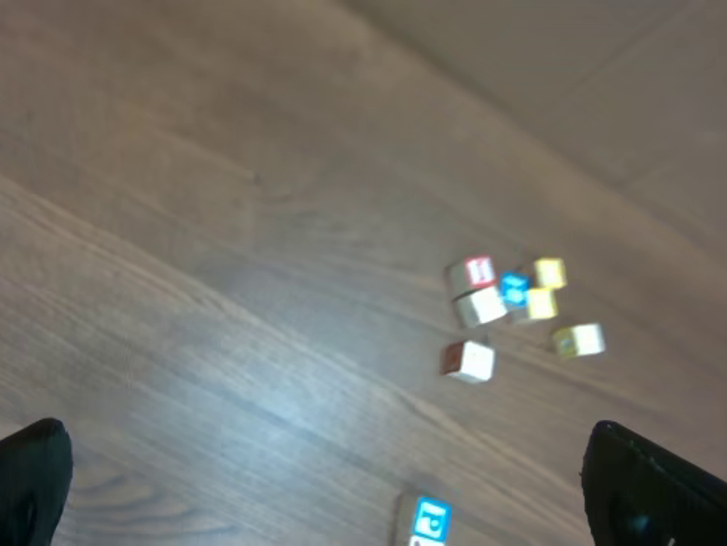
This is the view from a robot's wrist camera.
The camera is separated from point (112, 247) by 15.8 inches.
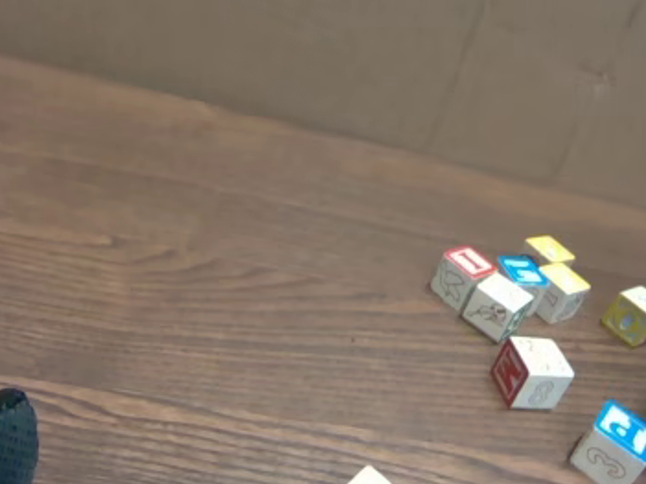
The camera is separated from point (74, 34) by 22.6 inches.
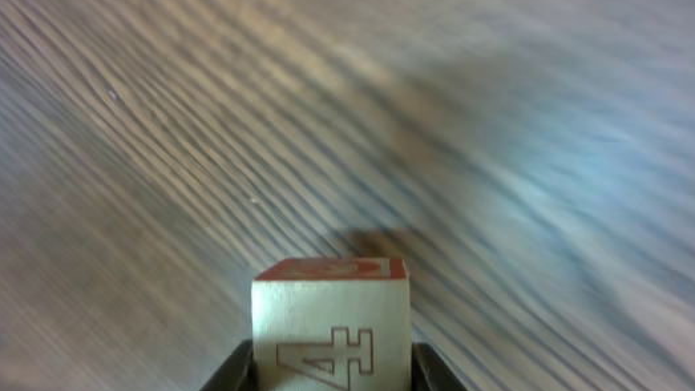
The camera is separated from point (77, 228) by 5.9 inches.
